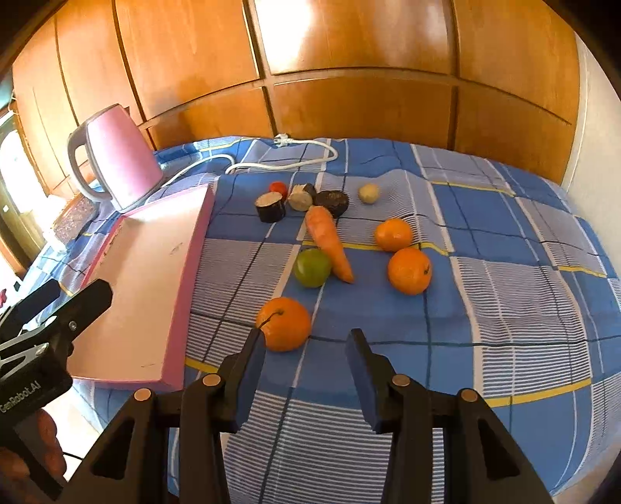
A rope from the camera is just long enough to reach the green fruit at [313, 267]. Would it reach the red tomato at [278, 187] too?
1) yes
2) no
2)
Would the green fruit at [313, 267] need a longer hook than the red tomato at [278, 187] to pull it in to the camera?
1) no
2) yes
1)
Which direction word would guide someone correctly about where the dark cut cylinder at [271, 207] is relative to the pale ball, right or left?
1) right
2) left
2)
To approach the dark cut cylinder at [271, 207] from the side away from the pale ball, do I come in from the left or right, in the camera view?
1) left
2) right
1)
Starting a slow downward pan at the top of the picture, which would a viewer see before the other: the green fruit at [313, 267] or the red tomato at [278, 187]?
1) the red tomato
2) the green fruit
1)
